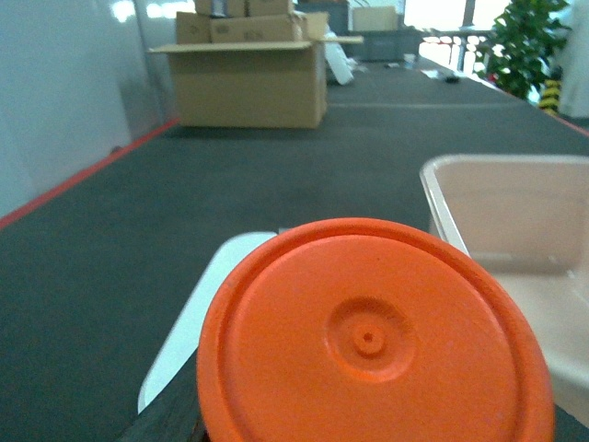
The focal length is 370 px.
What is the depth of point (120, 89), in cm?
105.1
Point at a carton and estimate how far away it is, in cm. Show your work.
Location: (272, 28)
Endpoints: (211, 29), (306, 27)
Apparent size = sqrt((306 - 211)^2 + (29 - 27)^2) = 95 px
Actual size: about 28.8 cm
Depth = focal length * actual size / apparent size = 370 * 28.8 / 95 = 112.2 cm
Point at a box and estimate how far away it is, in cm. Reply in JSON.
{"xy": [193, 27], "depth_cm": 112.9}
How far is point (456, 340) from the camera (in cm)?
6.4
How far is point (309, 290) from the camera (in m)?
0.07
